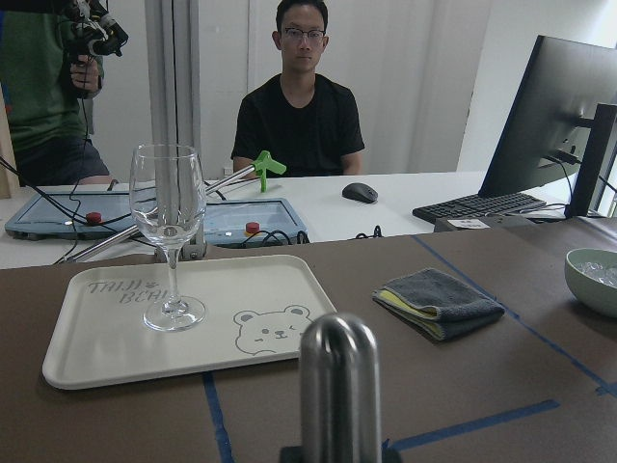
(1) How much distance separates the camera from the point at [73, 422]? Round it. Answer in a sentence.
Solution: The camera is 38 cm from the point at [73, 422].
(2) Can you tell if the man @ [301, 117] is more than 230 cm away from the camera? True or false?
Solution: False.
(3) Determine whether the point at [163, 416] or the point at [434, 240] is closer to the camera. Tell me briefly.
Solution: Closer: the point at [163, 416]
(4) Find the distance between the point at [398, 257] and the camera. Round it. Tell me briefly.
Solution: 72 cm or so.
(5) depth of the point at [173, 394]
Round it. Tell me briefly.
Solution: Depth: 42 cm.
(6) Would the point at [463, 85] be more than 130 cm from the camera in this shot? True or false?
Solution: True.
